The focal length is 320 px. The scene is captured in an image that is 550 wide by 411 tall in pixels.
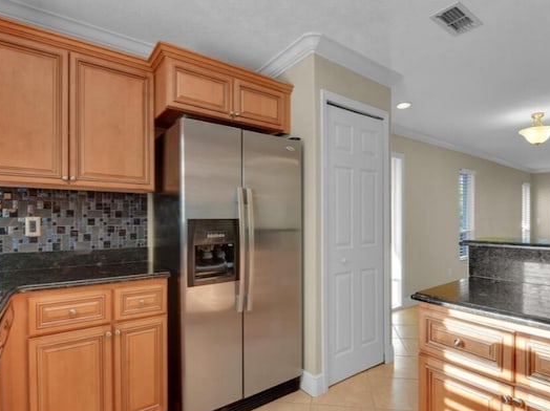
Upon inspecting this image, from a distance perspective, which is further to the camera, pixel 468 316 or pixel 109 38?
pixel 109 38

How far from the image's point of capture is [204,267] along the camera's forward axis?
199 centimetres

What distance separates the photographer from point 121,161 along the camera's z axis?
216 cm

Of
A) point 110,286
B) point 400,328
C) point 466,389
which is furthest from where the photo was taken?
point 400,328

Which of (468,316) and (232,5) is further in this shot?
(232,5)

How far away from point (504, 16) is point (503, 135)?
346 cm

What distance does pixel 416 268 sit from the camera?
454 centimetres

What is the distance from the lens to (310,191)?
7.85ft

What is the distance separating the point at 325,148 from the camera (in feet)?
7.88

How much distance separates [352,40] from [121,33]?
5.15 feet

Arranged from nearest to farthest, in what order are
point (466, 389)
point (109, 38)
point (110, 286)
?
point (466, 389) → point (110, 286) → point (109, 38)

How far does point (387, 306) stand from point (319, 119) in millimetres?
1717

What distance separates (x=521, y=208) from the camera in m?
7.32

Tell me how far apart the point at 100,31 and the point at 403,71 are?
7.55ft

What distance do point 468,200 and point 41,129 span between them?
6080 millimetres

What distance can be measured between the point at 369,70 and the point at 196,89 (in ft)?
4.72

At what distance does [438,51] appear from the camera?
2.42 meters

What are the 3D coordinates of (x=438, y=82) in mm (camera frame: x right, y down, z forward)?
(1517, -1139, 2959)

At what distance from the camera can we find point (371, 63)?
2605 millimetres

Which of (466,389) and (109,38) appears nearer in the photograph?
(466,389)

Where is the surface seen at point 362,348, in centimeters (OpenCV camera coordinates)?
(73, 118, 259)

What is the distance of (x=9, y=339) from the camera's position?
1.60 m

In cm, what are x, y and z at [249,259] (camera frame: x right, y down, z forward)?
(-16, 35, 210)
